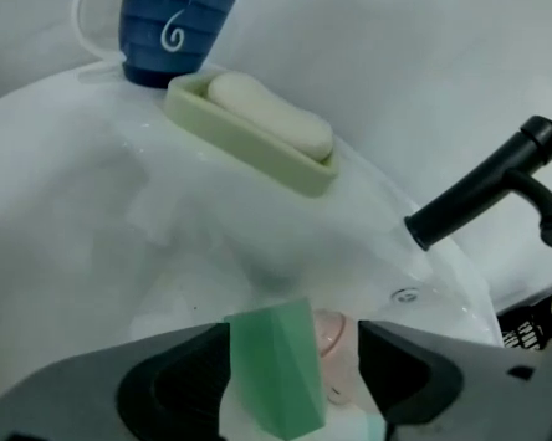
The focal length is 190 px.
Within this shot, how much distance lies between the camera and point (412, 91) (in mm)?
158

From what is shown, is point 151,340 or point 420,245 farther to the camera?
point 420,245

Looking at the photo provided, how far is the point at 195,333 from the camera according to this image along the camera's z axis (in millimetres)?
66

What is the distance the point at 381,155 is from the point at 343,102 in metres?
0.085

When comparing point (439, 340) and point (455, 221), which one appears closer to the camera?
point (439, 340)

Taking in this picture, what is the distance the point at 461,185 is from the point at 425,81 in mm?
128

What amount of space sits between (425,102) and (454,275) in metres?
0.228

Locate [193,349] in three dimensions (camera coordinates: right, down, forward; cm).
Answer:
(-3.0, 4.4, 5.5)

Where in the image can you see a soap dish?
(262, 134)

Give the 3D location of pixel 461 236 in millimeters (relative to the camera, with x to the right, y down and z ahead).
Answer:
(331, 26, 241)

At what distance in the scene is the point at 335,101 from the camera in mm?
196

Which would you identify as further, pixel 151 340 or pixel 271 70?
pixel 271 70

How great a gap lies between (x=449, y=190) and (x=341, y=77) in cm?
17.1

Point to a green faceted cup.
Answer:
[276,370]

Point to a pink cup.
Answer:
(335, 338)

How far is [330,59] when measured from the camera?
16.7 centimetres

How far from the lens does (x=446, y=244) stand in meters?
0.209

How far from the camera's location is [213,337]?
68 millimetres

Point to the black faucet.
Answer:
[504, 190]

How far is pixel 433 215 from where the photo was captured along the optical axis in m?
0.154

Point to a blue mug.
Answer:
(175,18)

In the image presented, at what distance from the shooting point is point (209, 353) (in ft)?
0.201
